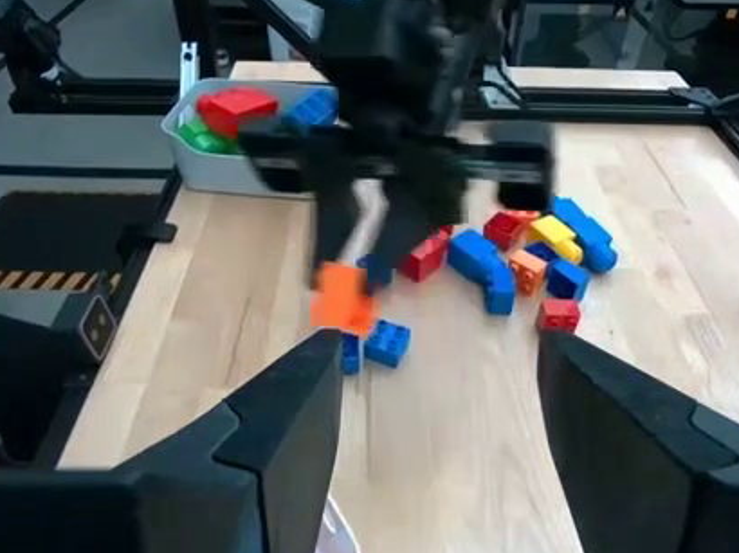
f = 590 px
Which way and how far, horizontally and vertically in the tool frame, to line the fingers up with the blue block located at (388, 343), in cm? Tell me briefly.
Go 0.8 cm left and 19.5 cm down.
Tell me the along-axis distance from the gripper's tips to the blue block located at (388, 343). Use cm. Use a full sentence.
Along the tool axis, the blue block located at (388, 343) sits beyond the tool tip by 34.4 cm.
